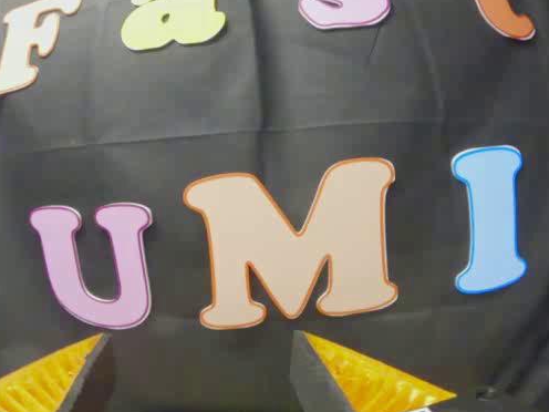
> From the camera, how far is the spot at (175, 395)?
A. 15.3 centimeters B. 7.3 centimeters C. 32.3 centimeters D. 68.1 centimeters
D
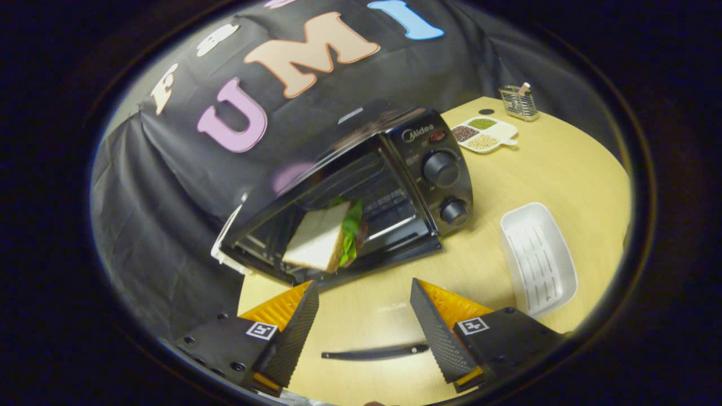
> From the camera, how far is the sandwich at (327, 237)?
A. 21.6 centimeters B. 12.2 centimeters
A
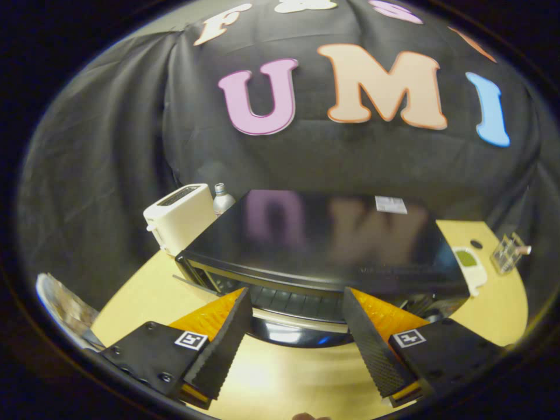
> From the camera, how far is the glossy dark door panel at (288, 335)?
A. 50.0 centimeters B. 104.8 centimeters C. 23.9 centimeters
C
